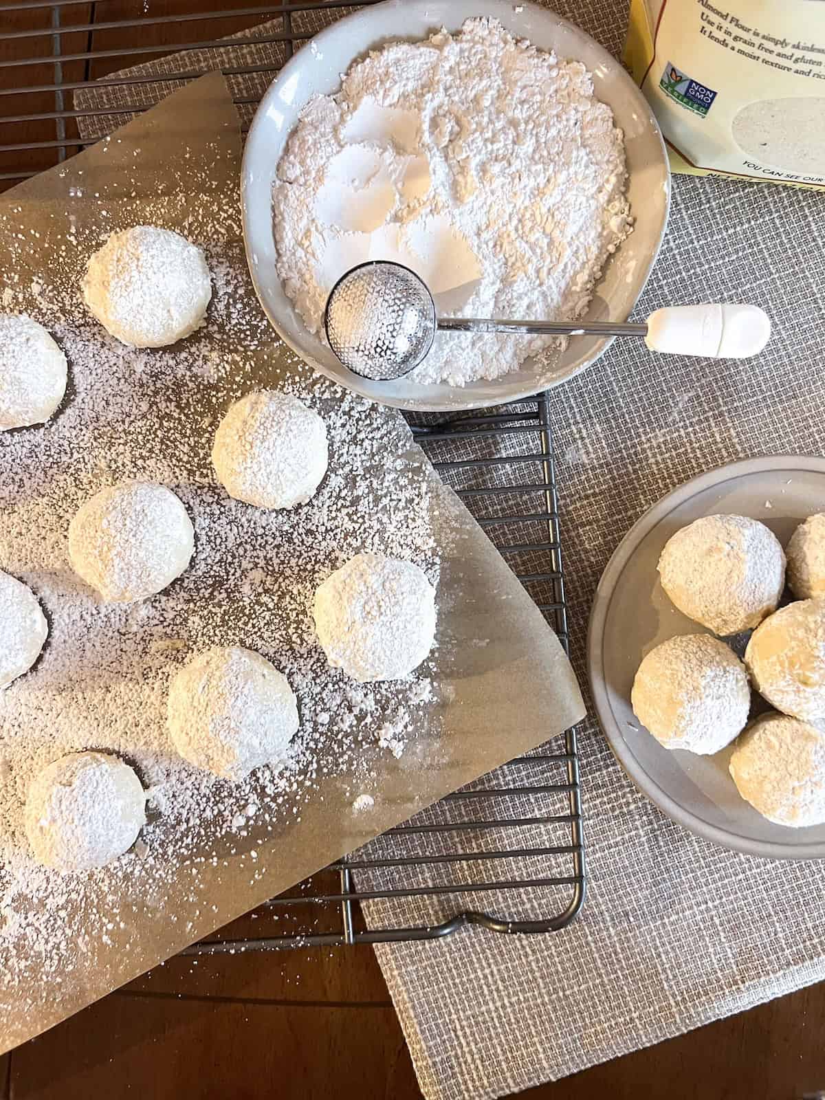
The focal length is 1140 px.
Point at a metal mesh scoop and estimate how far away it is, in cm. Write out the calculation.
Position in the image: (410, 322)
Opposite edges: (324, 319), (770, 329)
Apparent span = sqrt((770 - 324)^2 + (329 - 319)^2) = 446 px
Actual span ≈ 14.6 cm
Depth = focal length * actual span / apparent span = 1140 * 14.6 / 446 = 37.3 cm
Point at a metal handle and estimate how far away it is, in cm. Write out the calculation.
Position in the image: (544, 326)
Opposite edges: (438, 324), (647, 330)
Apparent span = sqrt((647 - 438)^2 + (330 - 324)^2) = 209 px
Actual span ≈ 7.0 cm
Depth = focal length * actual span / apparent span = 1140 * 7.0 / 209 = 38.2 cm
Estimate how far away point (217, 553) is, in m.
0.41
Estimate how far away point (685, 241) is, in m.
0.42
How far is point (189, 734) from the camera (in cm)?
39.7
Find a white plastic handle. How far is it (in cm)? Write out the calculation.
Position in the image: (709, 330)
Opposite edges: (648, 330), (770, 330)
Apparent span = 770 - 648 = 122 px
Actual span ≈ 3.9 cm
Depth = focal length * actual span / apparent span = 1140 * 3.9 / 122 = 36.4 cm
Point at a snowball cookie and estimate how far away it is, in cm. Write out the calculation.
Position in the image: (231, 712)
Opposite edges: (186, 663), (278, 760)
Apparent span = sqrt((278 - 186)^2 + (760 - 663)^2) = 134 px
Actual span ≈ 4.6 cm
Depth = focal length * actual span / apparent span = 1140 * 4.6 / 134 = 39.1 cm
